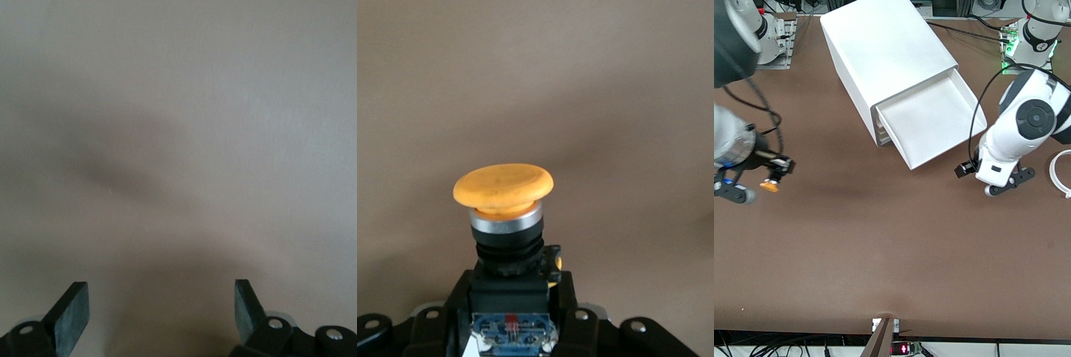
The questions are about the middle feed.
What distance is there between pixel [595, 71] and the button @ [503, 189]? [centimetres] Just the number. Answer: 38.7
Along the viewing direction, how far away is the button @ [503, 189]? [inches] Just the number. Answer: 4.9
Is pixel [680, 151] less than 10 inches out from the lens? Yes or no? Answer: no
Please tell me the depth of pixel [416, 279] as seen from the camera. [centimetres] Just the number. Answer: 61.1
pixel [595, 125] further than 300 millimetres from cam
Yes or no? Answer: yes
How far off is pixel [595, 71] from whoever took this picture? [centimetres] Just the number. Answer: 46.3
